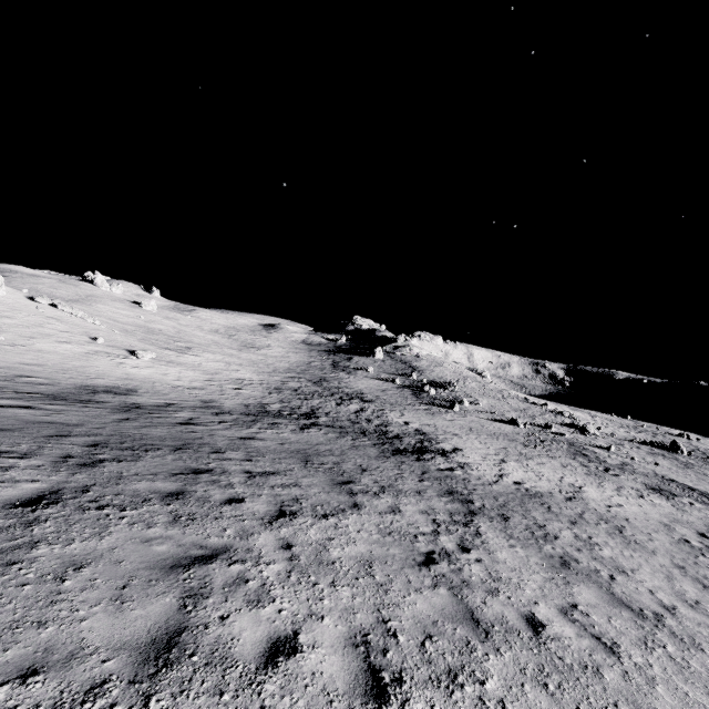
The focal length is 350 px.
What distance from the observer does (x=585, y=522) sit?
12453 millimetres

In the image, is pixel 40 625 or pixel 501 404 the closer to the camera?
pixel 40 625

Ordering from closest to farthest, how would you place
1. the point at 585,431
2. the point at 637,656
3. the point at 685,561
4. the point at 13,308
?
the point at 637,656 < the point at 685,561 < the point at 13,308 < the point at 585,431

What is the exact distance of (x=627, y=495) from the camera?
19.0m

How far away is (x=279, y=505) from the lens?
7.82 m

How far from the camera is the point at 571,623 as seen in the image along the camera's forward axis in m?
5.83

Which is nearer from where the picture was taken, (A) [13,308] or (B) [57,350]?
(B) [57,350]

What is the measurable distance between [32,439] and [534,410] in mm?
63112

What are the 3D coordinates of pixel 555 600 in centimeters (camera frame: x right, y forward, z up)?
(367, 647, -450)

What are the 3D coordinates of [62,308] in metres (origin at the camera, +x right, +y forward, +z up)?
(-28.33, 34.41, 4.46)

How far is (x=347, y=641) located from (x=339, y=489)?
19.0 feet

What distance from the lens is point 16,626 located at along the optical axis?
3287mm

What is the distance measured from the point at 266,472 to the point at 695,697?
8.99 meters

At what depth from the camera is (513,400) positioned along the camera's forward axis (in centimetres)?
6419

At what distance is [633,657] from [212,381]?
3232cm

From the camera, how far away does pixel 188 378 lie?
31344 millimetres

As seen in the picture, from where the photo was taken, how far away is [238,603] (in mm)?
4344

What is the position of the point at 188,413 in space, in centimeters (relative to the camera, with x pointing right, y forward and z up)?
(-849, 1817, -304)

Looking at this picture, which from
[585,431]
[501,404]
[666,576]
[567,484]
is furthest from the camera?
[501,404]

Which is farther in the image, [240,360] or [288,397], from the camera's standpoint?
[240,360]

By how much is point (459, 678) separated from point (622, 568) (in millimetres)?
7558

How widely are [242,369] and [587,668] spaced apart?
4461 cm

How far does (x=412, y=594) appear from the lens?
552cm
